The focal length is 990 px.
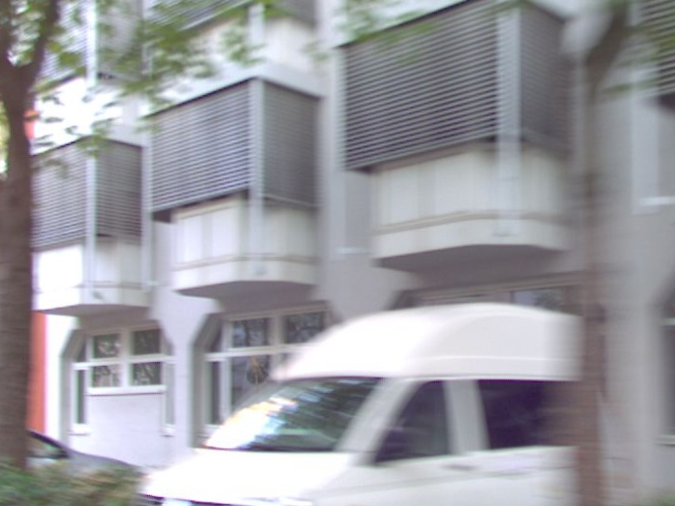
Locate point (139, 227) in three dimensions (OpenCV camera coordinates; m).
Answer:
(-3.61, -0.41, 19.17)

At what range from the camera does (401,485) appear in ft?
22.6

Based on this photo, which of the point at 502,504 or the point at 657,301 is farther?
the point at 657,301

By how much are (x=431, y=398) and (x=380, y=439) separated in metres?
0.68

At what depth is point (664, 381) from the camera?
11307mm

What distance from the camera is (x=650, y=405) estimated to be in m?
11.2

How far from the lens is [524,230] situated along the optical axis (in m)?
11.9

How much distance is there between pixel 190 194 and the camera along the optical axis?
1748 centimetres

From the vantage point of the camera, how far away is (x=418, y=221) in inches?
498

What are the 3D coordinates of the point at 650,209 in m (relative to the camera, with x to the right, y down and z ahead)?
(3.69, -0.50, 11.48)

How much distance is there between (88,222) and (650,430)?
1109 centimetres

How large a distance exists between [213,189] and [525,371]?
8.44 meters

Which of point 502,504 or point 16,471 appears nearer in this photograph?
point 502,504

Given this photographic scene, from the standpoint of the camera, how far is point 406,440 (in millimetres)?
7807

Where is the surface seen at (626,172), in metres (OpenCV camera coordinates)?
(3.49, -0.95, 11.82)

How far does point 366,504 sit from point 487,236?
586 cm

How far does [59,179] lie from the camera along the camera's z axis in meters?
10.7

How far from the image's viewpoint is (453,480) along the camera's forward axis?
287 inches

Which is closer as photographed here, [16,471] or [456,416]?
[456,416]

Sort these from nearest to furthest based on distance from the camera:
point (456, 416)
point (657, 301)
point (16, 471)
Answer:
point (456, 416) → point (16, 471) → point (657, 301)

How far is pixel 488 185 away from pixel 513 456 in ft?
16.0

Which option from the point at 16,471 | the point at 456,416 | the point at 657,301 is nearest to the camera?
the point at 456,416

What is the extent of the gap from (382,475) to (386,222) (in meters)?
6.58
